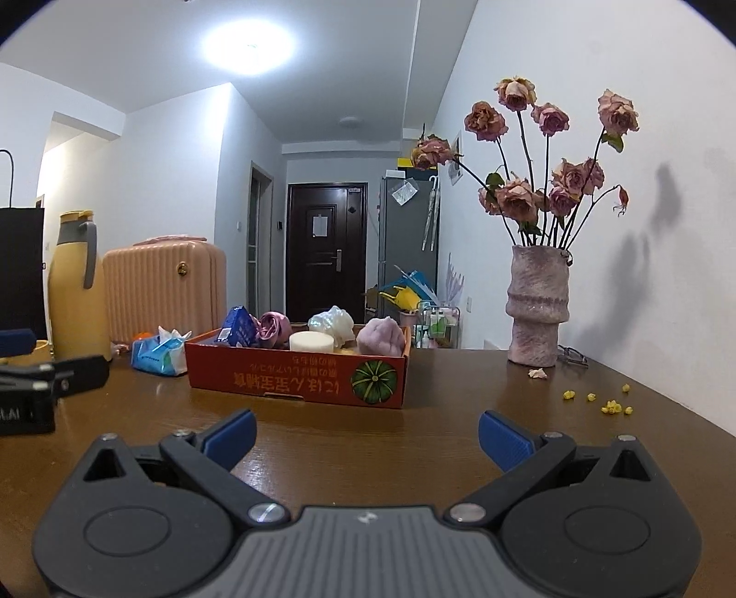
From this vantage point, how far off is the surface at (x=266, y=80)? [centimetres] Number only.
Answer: 240.4
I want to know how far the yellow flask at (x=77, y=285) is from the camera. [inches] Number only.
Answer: 17.7
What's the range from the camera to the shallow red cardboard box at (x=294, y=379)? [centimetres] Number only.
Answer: 43.3
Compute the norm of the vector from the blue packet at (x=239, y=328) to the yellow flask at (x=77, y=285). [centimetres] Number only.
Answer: 35.3
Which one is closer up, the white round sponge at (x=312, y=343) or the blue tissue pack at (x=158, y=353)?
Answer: white round sponge
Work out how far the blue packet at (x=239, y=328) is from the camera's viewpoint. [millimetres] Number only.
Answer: 462
